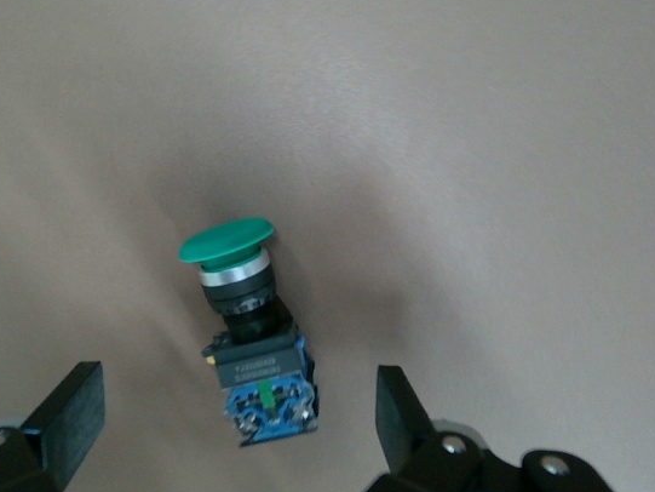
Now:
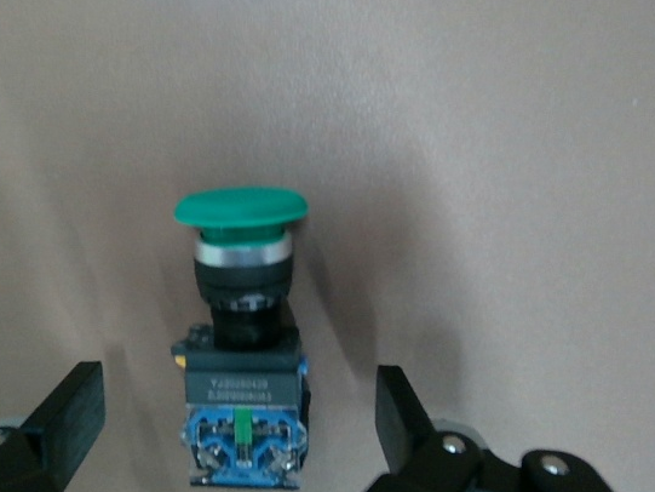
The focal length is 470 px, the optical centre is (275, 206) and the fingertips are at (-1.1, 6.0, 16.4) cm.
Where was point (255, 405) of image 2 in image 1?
[271, 377]
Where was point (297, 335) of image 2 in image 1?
[291, 321]
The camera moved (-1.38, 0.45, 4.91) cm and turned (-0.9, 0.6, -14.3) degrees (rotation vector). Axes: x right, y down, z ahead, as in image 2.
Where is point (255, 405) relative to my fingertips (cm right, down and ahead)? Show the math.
Same point in image 1: (271, 377)
Lens distortion: small
Without the rotation = (271, 377) rotated by (0.9, -0.6, 14.3) degrees = (225, 362)
Shift in y = 362 - 405 = -43 px
Pixels from centre = 362 - 206 = 156 px
Depth = (focal length * move down - pixels from centre * move ahead) / shift = (470 * 0.45 - 156 * 4.91) / (-43) = (211.5 - 765.96) / (-43) = -554.46 / (-43) = 12.9 cm
Right of the camera = (x - centre x) * depth / focal length = (255 - 275) * 12.9 / 470 = -0.5 cm
Down from the camera = (y - centre y) * depth / focal length = (405 - 206) * 12.9 / 470 = 5.5 cm
From the fingertips = (right, down, depth) - fingertips = (-0.5, 5.5, 12.9) - (-1.1, 6.0, 16.4) = (0.6, -0.5, -3.5) cm
Would the fingertips close on that exact spot? maybe
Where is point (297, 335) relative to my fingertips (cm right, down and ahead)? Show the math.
Same point in image 1: (291, 321)
Lens distortion: small
Without the rotation = (291, 321) rotated by (0.9, -0.6, 14.3) degrees = (258, 313)
Shift in x = 258 - 297 = -39 px
Pixels from centre = 258 - 275 = -17 px
Depth = (focal length * move right - pixels from centre * move ahead) / shift = (470 * (-1.38) - (-17) * 4.91) / (-39) = (-648.6 - (-83.47)) / (-39) = -565.13 / (-39) = 14.5 cm
Right of the camera = (x - centre x) * depth / focal length = (297 - 275) * 14.5 / 470 = 0.7 cm
Down from the camera = (y - centre y) * depth / focal length = (335 - 206) * 14.5 / 470 = 4.0 cm
From the fingertips = (right, down, depth) - fingertips = (0.7, 4.0, 14.5) - (-1.1, 6.0, 16.4) = (1.8, -2.0, -1.9) cm
Would the fingertips close on that exact spot? no
